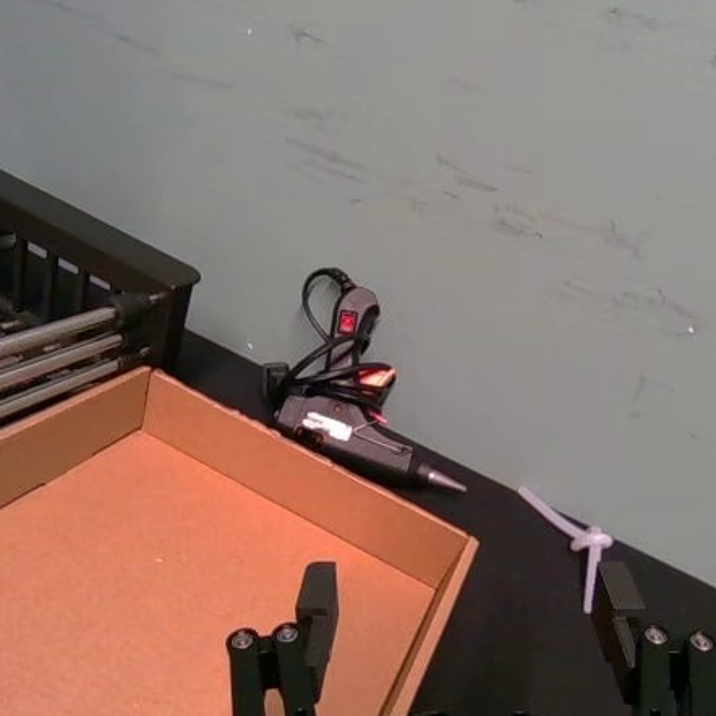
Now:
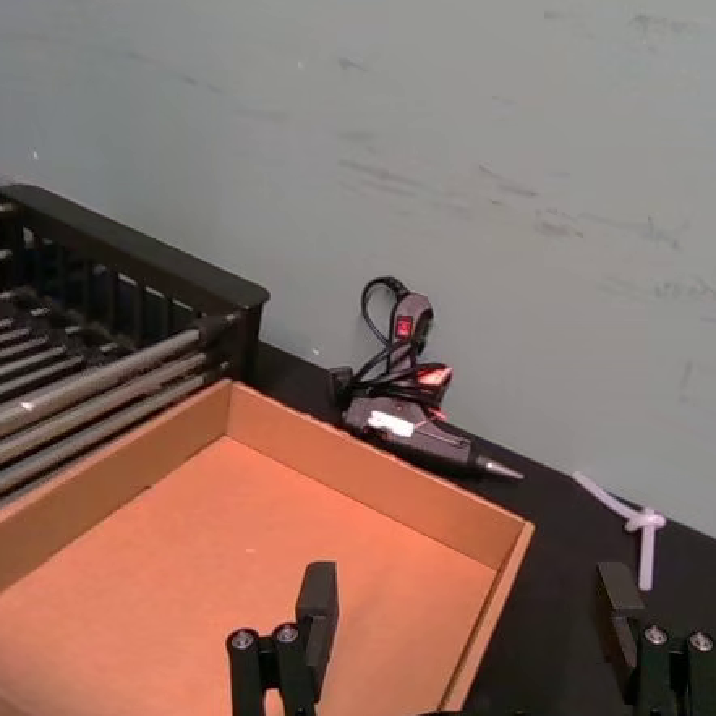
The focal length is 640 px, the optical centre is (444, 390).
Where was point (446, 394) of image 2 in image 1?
[388, 397]
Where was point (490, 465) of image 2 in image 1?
[431, 475]
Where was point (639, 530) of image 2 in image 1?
[584, 550]
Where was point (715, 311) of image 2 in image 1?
[672, 324]
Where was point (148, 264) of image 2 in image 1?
[61, 232]
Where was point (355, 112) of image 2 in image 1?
[307, 89]
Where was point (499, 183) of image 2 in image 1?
[457, 176]
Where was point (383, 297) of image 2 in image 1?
[326, 289]
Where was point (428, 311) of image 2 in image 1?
[374, 308]
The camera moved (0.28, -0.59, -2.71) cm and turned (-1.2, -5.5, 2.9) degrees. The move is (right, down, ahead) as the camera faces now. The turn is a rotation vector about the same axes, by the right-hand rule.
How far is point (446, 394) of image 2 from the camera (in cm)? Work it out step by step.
In image 1: (388, 397)
Lens distortion: small
Corrected for the turn = (388, 397) rotated by (1.2, 5.5, -2.9) degrees = (450, 385)
Parallax in y = 385 − 394 = -9 px, too small to triangulate
Estimated depth ≈ 47.5 cm
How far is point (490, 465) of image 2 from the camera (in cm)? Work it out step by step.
In image 1: (431, 475)
Lens distortion: small
Corrected for the turn = (431, 475) rotated by (1.2, 5.5, -2.9) degrees = (496, 461)
Parallax in x = 496 − 490 = 6 px, too small to triangulate
Estimated depth ≈ 42.2 cm
